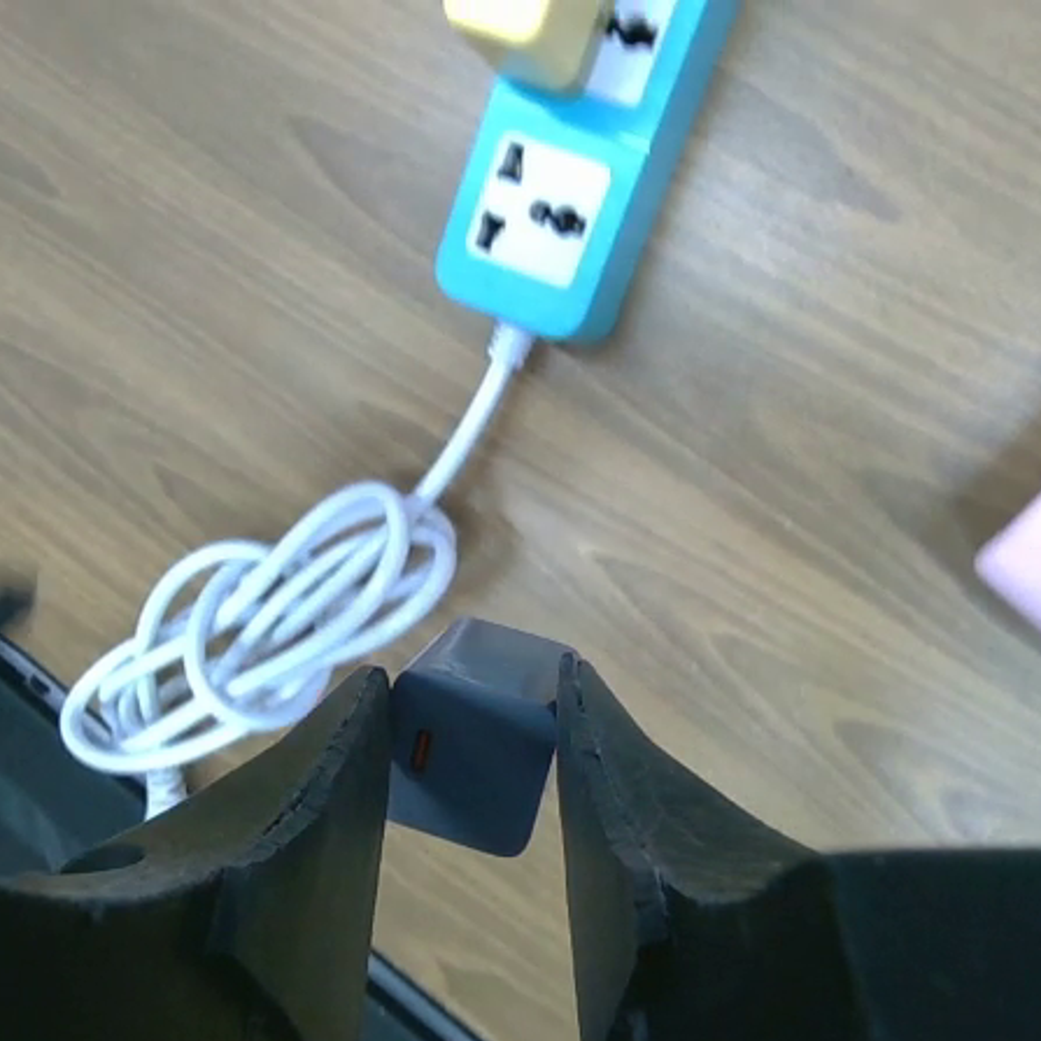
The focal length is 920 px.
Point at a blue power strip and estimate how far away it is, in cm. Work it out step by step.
Position in the image: (567, 301)
Edges: (488, 109), (670, 181)
Apparent size = sqrt((670 - 488)**2 + (181 - 109)**2) = 196 px
True size ~ 5.5 cm
Distance from the camera = focal length * true size / apparent size = 920 * 5.5 / 196 = 25.8 cm
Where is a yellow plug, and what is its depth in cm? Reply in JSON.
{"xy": [541, 45], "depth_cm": 20.5}
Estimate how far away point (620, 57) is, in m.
0.235
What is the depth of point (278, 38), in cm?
30.0
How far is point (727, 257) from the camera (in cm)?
26.5
